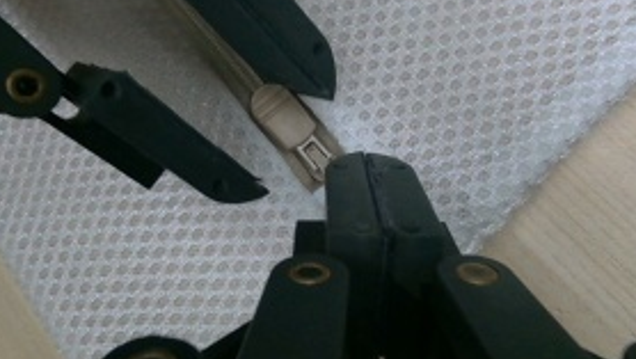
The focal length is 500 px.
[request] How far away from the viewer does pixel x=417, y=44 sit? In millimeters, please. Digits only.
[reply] 122
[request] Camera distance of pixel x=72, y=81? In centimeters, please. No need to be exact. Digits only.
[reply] 9
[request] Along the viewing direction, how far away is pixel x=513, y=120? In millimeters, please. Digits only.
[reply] 116
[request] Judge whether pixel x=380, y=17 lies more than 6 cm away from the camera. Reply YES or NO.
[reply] YES
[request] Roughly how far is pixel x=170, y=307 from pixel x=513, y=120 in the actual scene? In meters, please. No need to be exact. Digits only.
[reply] 0.09
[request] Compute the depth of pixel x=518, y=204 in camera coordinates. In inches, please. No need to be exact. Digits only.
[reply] 4
